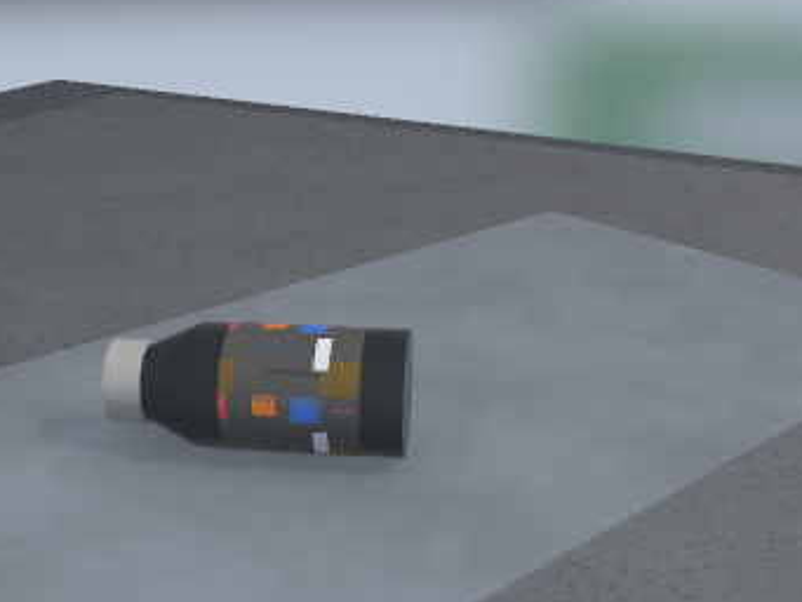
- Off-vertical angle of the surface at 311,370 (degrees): 41°
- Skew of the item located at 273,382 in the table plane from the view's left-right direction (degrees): 5°
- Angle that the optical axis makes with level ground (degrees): 20°
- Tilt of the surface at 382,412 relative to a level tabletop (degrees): 83°
